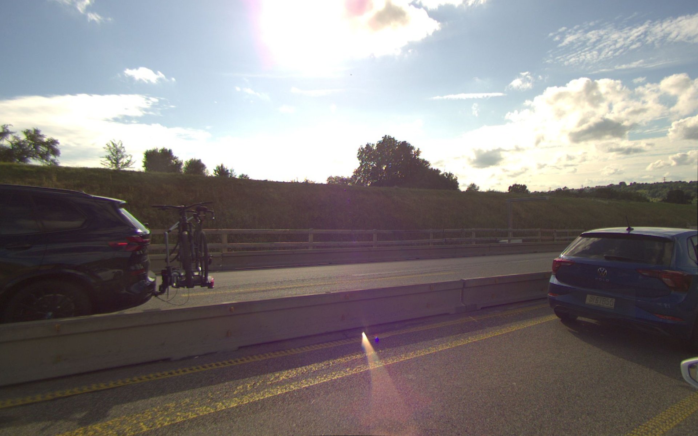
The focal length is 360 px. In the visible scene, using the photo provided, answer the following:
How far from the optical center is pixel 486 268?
35.9 ft

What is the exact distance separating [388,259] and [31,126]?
58346 millimetres

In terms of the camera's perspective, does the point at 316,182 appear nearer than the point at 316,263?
No

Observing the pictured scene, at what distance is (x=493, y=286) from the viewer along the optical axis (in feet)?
20.9

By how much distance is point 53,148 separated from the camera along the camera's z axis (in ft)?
160

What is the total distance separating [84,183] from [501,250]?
44057 millimetres

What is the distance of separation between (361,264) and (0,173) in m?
45.1

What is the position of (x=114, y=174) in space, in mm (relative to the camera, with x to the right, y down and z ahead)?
(-28751, -5372, 43387)

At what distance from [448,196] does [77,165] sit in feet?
203

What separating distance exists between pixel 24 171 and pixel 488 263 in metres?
48.5

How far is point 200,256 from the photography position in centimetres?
476

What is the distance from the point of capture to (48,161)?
4992 centimetres

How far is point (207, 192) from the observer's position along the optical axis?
46.5 metres

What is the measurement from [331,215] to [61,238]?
4733cm

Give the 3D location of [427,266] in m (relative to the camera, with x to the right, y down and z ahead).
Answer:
(2.35, 1.35, 11.07)

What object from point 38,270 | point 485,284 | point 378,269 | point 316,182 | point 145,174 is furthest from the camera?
point 316,182

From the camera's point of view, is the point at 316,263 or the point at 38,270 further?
the point at 316,263

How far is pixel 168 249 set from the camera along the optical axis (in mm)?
4557

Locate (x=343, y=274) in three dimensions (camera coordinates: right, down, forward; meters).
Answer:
(-0.23, 1.36, 9.36)

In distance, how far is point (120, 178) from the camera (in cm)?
4297

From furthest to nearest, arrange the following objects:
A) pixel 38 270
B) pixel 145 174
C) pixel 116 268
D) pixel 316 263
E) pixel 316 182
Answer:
pixel 316 182
pixel 145 174
pixel 316 263
pixel 116 268
pixel 38 270

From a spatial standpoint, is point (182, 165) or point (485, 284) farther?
point (182, 165)

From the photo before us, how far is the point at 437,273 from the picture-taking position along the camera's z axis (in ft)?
31.5
